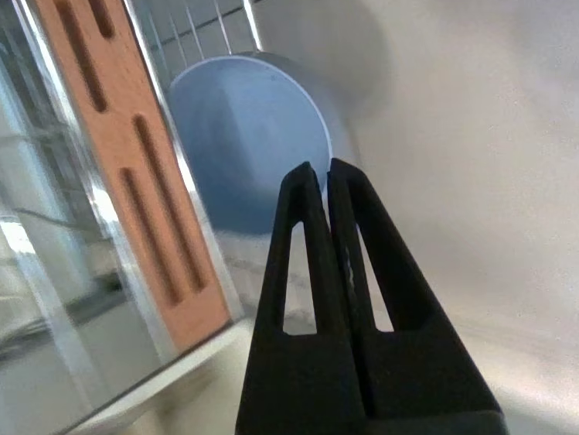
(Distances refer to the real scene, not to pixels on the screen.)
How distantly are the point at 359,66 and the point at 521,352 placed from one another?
0.279m

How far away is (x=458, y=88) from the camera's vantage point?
0.361 meters

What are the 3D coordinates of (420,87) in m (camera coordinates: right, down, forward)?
(0.101, -0.101, 0.386)

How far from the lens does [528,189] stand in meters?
0.354

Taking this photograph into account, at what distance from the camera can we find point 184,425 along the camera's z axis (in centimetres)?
33.3

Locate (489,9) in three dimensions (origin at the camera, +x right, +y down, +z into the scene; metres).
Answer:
(0.129, -0.134, 0.318)

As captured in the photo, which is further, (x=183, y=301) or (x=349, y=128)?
(x=349, y=128)

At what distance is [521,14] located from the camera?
304 mm

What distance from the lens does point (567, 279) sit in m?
0.362

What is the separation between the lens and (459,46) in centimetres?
34.6

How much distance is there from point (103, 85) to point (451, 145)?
254 millimetres

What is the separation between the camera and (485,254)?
0.409 m

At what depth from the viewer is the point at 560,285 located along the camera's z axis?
0.369 m

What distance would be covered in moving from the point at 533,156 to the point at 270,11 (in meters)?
0.275

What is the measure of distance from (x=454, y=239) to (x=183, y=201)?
236 millimetres

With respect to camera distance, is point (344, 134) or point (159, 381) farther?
point (344, 134)

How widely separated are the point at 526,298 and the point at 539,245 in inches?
2.09

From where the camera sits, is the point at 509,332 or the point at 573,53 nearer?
the point at 573,53

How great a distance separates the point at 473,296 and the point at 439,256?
0.044m

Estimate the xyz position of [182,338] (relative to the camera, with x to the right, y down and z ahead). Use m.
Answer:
(-0.068, 0.076, 0.319)

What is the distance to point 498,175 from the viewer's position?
0.367 meters
